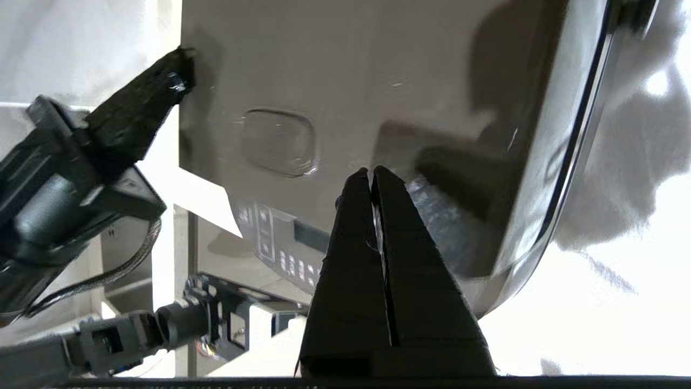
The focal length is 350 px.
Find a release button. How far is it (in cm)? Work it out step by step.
Position in the image: (278, 141)
Opposite edges: (276, 174), (279, 110)
Size in the image = √((279 − 276)² + (174 − 110)²) = 64 px
Physical size ≈ 4.3 cm
Distance from the camera = focal length × physical size ÷ size in the image = 350 × 4.3 ÷ 64 = 23.5 cm
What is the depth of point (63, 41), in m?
0.569
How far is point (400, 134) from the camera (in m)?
0.172
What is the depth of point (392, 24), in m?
0.164
